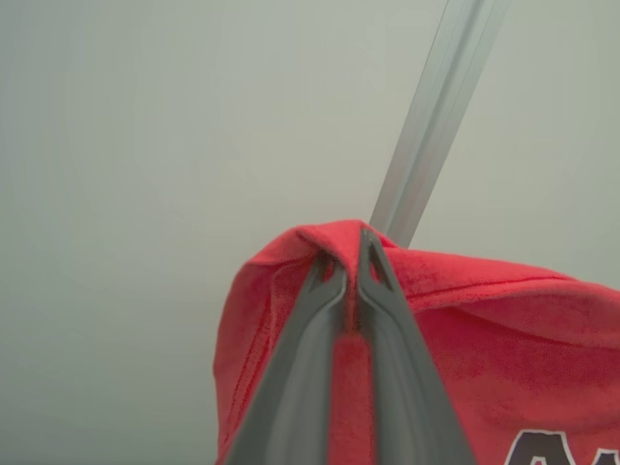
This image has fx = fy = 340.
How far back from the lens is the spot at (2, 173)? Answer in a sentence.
From the lens, the spot at (2, 173) is about 29.8 centimetres away.
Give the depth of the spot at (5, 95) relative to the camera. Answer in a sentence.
From the viewpoint of this photo, the spot at (5, 95) is 27.2 centimetres away.
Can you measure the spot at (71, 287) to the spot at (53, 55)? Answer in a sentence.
The actual distance between the spot at (71, 287) and the spot at (53, 55) is close to 21.9 centimetres.
